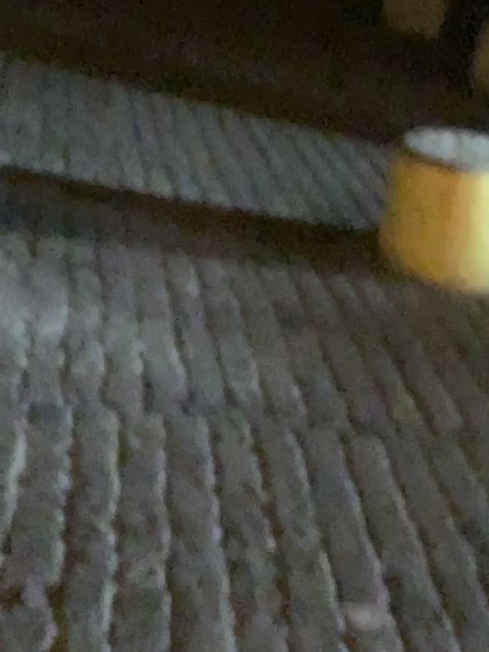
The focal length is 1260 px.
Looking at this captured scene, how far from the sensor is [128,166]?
16.0 feet

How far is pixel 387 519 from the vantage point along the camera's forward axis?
2.73 metres

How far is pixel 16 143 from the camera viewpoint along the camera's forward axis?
493cm

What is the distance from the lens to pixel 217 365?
3.40 m

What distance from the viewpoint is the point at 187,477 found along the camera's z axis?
2784 millimetres

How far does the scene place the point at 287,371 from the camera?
3.43 metres

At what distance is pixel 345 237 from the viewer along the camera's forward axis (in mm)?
4567

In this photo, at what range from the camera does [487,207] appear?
408 cm
